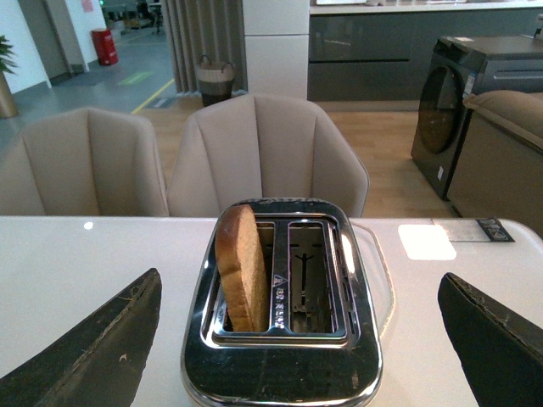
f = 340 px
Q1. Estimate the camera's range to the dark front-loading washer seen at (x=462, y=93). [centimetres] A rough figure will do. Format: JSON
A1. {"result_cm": 182}

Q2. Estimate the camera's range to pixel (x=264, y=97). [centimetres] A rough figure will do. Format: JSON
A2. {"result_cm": 88}

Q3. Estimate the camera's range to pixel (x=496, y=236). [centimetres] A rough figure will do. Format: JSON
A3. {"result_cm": 64}

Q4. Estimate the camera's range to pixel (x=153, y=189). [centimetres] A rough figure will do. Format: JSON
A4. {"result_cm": 77}

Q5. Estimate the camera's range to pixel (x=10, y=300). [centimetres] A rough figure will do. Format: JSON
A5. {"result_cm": 54}

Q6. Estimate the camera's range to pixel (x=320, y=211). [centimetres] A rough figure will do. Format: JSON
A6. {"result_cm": 38}

